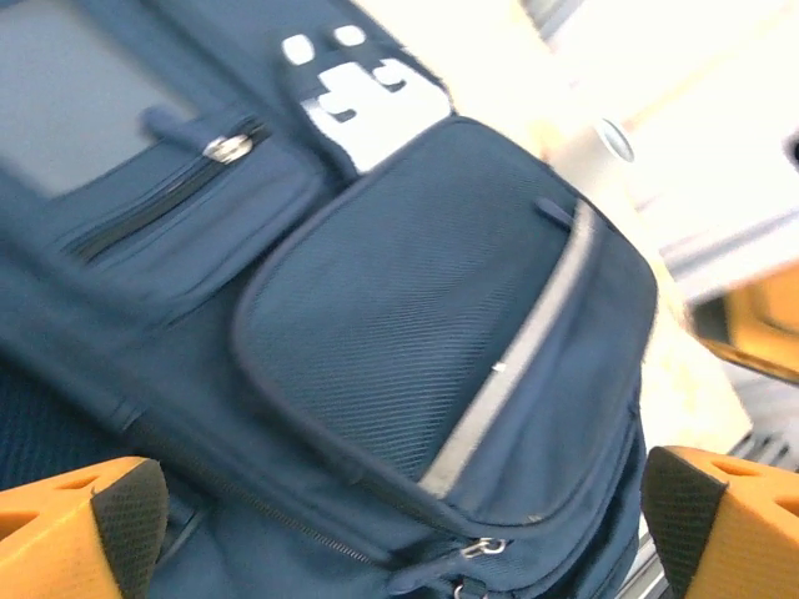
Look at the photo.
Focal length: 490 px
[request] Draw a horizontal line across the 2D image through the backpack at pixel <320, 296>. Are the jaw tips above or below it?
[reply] below
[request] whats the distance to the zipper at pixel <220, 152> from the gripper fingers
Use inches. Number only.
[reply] 6.8
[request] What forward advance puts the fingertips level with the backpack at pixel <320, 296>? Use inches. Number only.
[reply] 3.9
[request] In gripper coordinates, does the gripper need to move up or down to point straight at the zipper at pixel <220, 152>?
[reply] up
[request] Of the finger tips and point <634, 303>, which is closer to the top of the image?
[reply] point <634, 303>
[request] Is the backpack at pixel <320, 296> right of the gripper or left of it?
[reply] left
